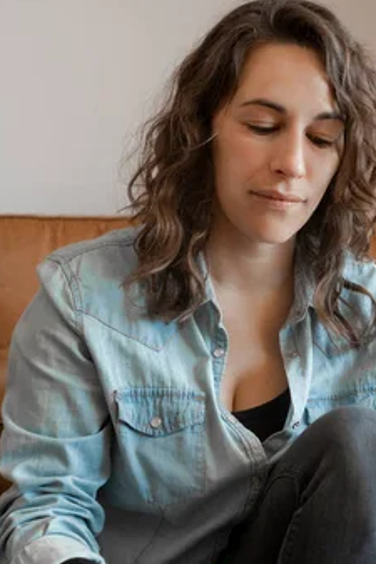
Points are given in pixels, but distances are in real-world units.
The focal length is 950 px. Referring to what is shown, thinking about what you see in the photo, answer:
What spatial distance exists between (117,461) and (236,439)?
13cm

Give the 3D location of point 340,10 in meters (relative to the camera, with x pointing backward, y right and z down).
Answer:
(-2.56, 0.41, -0.72)

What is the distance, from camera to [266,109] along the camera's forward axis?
3.36ft

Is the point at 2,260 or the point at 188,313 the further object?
the point at 2,260

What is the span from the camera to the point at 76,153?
250cm

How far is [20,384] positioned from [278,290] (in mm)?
337

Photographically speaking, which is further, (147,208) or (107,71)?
(107,71)

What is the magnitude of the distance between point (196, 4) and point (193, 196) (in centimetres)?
154

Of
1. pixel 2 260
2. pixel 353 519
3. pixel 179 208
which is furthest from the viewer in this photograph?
pixel 2 260

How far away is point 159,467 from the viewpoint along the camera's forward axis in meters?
1.04

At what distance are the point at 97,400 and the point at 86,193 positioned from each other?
156 cm

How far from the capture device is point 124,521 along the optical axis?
42.1 inches

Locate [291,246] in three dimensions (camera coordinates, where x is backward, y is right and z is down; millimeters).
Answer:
(-1157, 126, -43)

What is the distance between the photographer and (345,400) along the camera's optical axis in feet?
3.65

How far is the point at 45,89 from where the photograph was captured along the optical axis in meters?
2.49

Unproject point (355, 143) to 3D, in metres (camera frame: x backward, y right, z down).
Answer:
(-1.07, 0.19, -0.16)

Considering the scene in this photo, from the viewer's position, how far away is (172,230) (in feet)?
3.51

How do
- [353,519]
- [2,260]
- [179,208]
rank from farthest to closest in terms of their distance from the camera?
[2,260] → [179,208] → [353,519]

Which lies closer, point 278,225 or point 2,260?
point 278,225

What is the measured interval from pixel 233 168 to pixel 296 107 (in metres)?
0.09

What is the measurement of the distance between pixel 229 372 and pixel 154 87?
5.07ft

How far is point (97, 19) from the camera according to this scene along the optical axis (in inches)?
98.0

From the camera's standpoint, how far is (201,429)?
1.04 metres
